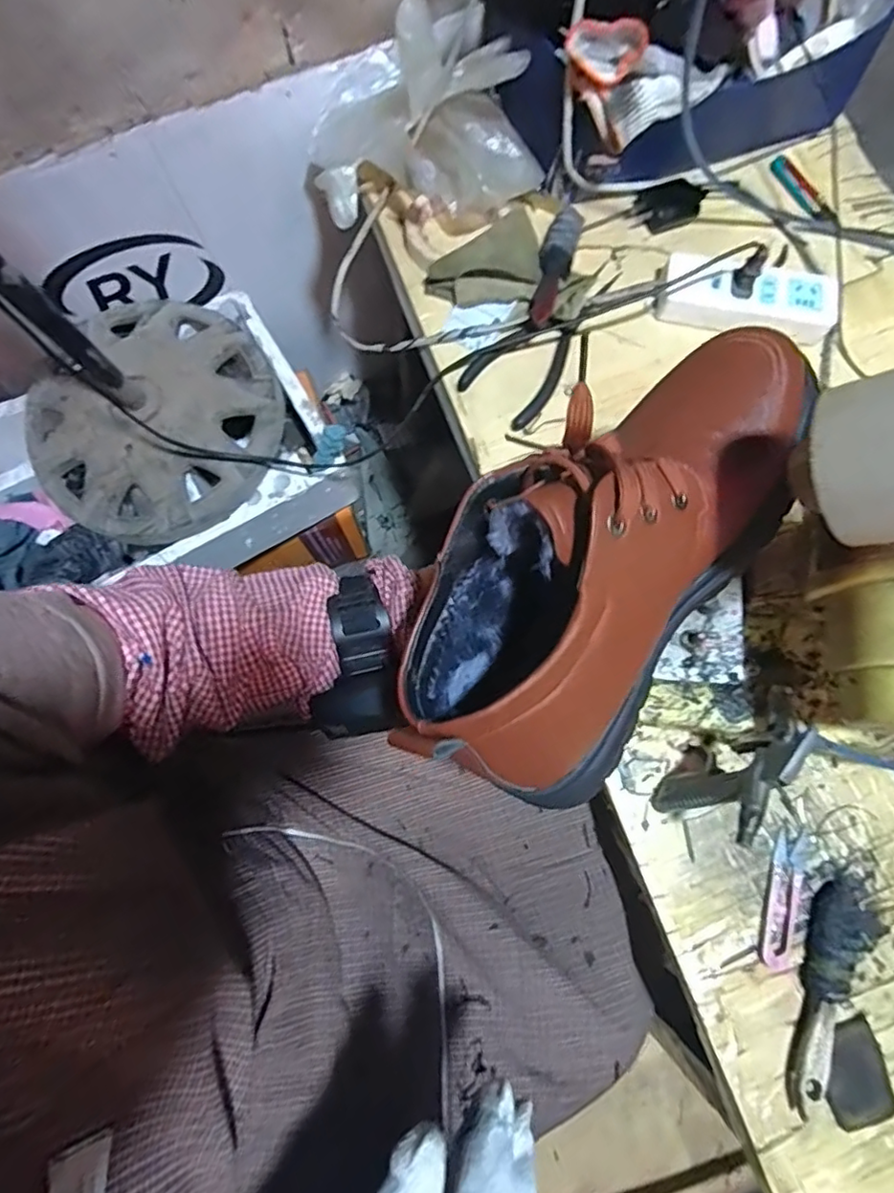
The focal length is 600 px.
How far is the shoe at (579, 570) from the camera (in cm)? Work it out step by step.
Edge pixels: (757, 326), (461, 766)
Real span across the view ≈ 28.3 cm
Apparent span = √((757 − 461)² + (766 − 326)²) = 530 px
Depth = focal length × real span ÷ apparent span = 600 × 28.3 ÷ 530 = 32.0 cm
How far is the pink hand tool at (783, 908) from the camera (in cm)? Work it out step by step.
Edge pixels: (792, 837), (772, 972)
Real span across the view ≈ 10.3 cm
Apparent span = √((792 − 772)² + (972 − 837)²) = 136 px
Depth = focal length × real span ÷ apparent span = 600 × 10.3 ÷ 136 = 45.4 cm
